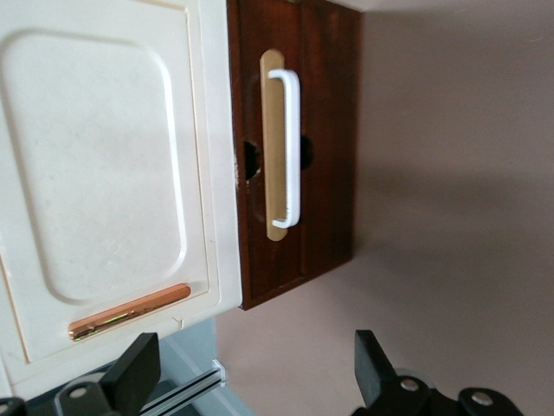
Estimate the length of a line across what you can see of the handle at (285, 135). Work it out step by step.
Real size ≈ 16.6 cm
Edges: (284, 68), (287, 227)
Size in the image = √((287 - 284)² + (227 - 68)²) = 159 px
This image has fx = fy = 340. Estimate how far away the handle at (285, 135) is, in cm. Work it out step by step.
Depth = focal length × real size / size in the image = 340 × 16.6 / 159 = 35.5 cm
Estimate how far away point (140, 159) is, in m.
0.284
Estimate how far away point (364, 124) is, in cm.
44.7
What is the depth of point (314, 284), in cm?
59.6
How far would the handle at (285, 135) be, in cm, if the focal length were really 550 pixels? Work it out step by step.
Depth = focal length × real size / size in the image = 550 × 16.6 / 159 = 57.4 cm
